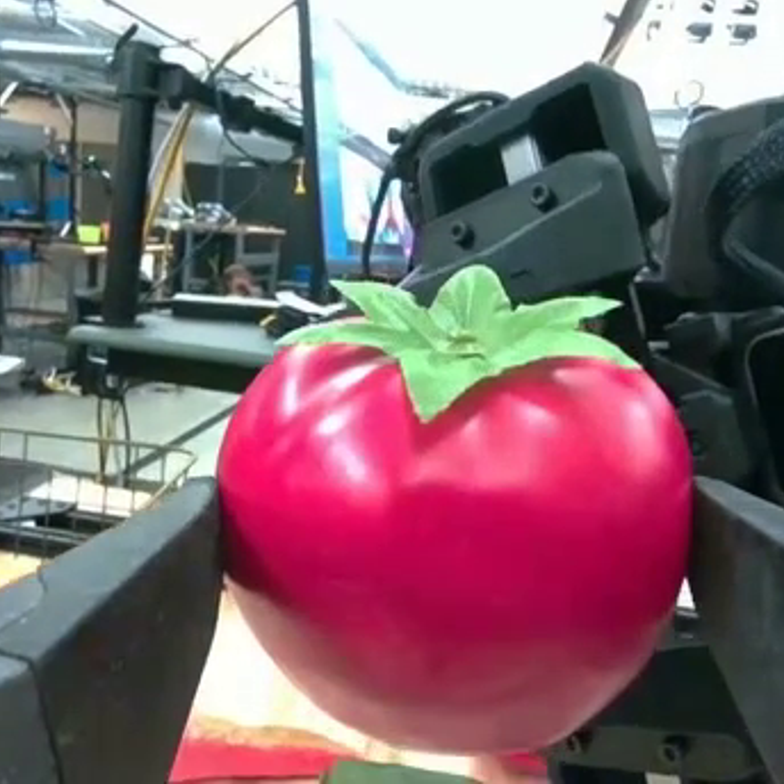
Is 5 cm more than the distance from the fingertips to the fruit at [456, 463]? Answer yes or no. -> Yes.
